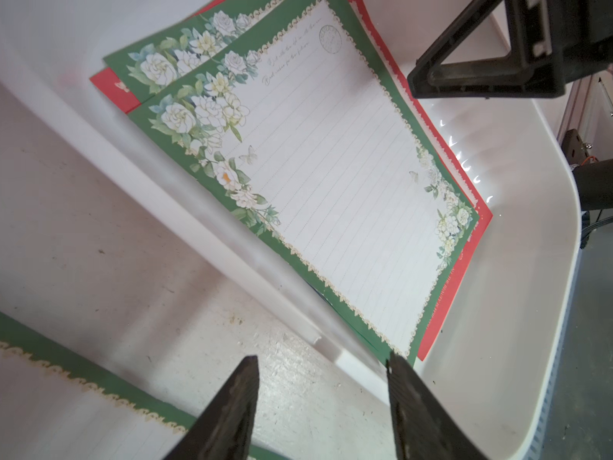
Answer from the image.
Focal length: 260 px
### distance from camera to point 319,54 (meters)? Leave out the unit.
0.199

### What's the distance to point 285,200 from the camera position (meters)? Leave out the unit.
0.180

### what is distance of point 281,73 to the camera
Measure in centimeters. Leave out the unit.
18.5

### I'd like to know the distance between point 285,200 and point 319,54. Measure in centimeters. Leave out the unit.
11.4

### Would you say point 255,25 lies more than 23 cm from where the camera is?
no

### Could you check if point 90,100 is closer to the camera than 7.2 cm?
no

